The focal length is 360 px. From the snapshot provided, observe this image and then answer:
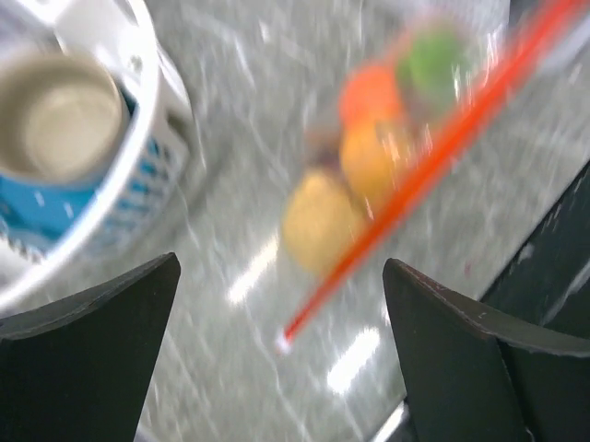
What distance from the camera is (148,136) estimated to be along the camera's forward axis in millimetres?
322

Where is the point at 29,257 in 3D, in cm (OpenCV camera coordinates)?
(-33.3, 4.3, 44.8)

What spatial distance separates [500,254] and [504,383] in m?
0.416

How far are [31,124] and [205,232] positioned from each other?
22.7 centimetres

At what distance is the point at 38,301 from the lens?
1.586 ft

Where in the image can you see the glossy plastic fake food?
(318, 216)

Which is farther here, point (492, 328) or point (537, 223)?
point (537, 223)

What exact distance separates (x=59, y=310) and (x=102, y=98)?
39.1 centimetres

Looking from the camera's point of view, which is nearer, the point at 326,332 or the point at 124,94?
the point at 124,94

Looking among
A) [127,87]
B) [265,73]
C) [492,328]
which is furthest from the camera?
[265,73]

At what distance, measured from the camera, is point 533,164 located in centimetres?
42.7

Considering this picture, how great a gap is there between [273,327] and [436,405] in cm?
36.8

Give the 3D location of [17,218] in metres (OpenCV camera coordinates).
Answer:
(-0.301, -0.005, 0.390)

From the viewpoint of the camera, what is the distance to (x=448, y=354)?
87 millimetres

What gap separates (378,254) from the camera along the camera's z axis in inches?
17.28

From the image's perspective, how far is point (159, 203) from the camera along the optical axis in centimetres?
43.9

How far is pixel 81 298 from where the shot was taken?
0.095 metres

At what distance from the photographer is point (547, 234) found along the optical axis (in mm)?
419
